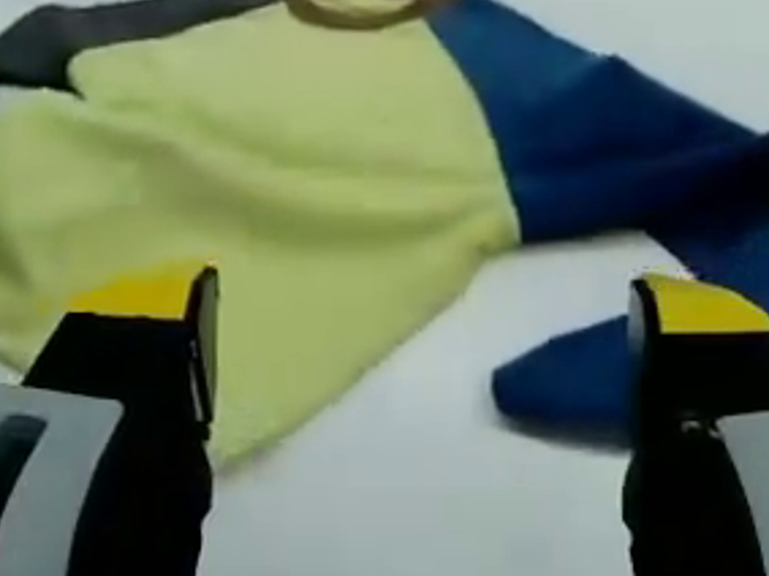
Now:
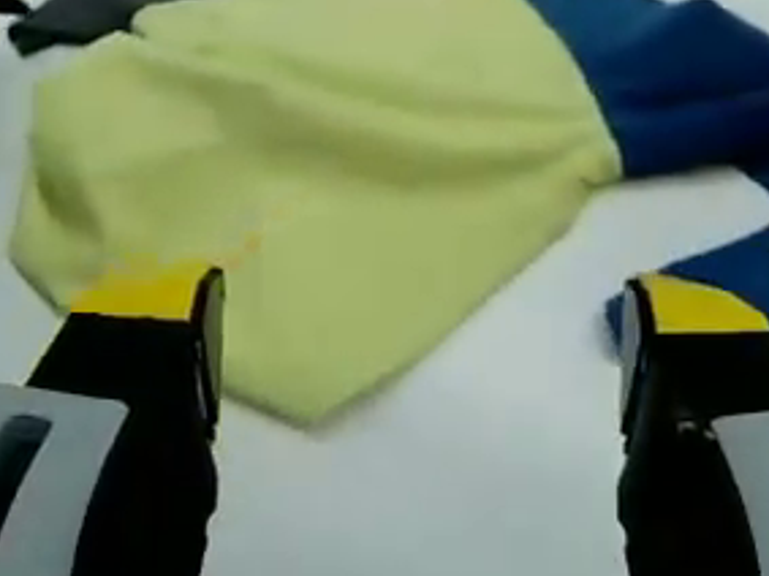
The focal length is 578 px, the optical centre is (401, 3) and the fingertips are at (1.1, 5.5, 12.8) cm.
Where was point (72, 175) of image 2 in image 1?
[2, 227]
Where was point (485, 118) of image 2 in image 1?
[392, 178]
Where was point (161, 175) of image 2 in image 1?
[83, 230]
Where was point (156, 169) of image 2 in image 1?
[78, 225]
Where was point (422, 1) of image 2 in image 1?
[345, 50]
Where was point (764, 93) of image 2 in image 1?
[676, 157]
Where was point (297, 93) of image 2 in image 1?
[213, 151]
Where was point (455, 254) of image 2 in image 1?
[348, 319]
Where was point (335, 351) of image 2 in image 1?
[234, 408]
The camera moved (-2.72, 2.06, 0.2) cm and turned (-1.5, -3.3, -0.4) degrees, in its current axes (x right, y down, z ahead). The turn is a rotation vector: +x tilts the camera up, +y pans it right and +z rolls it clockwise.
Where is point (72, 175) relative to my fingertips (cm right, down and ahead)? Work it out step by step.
Same point in image 1: (2, 227)
Lens distortion: too large to triangulate
Depth by eye ≈ 20.5 cm
Right of the camera ≈ -13.7 cm
Down from the camera ≈ 7.2 cm
Offset = (right, down, depth) - fingertips = (-13.7, 7.2, 20.5) - (1.1, 5.5, 12.8) = (-14.8, 1.7, 7.7) cm
Between the fingers? no
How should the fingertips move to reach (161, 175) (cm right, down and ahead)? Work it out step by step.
Same point in image 1: (83, 230)
Lens distortion: too large to triangulate
Depth by eye ≈ 22.0 cm
Right of the camera ≈ -10.1 cm
Down from the camera ≈ 7.2 cm
Offset = (right, down, depth) - fingertips = (-10.1, 7.2, 22.0) - (1.1, 5.5, 12.8) = (-11.2, 1.7, 9.2) cm
Between the fingers? no
